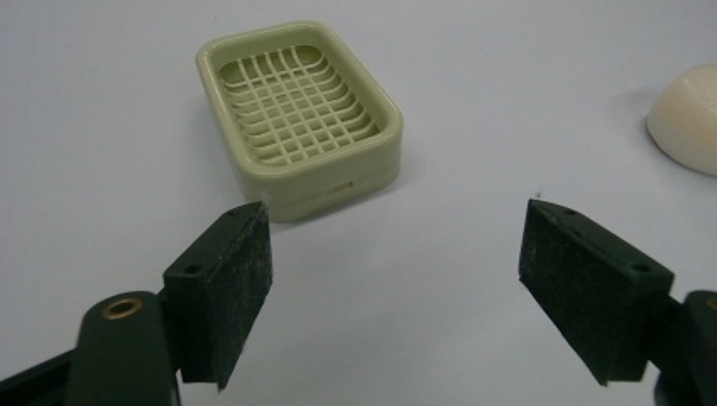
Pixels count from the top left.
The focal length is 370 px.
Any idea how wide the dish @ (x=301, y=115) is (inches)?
approx. 3.3in
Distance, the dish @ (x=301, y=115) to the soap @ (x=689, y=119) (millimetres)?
approx. 211mm
